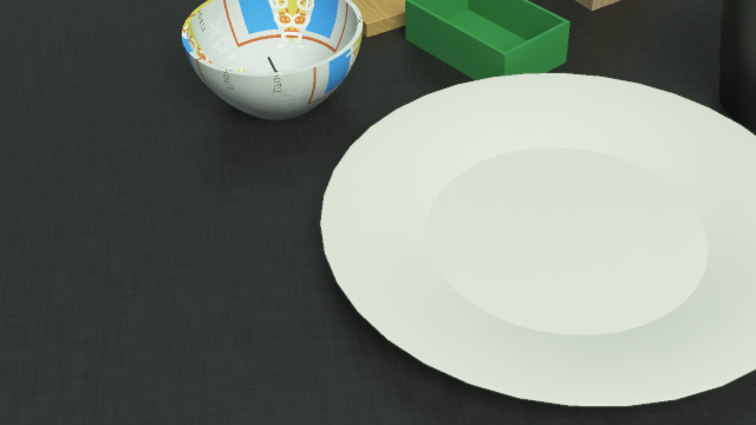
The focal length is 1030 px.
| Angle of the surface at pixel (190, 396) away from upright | 90 degrees |
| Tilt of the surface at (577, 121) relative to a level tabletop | 18 degrees |
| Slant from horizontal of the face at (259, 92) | 73 degrees |
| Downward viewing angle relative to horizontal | 41 degrees |
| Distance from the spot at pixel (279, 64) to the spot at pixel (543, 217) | 18.7 centimeters |
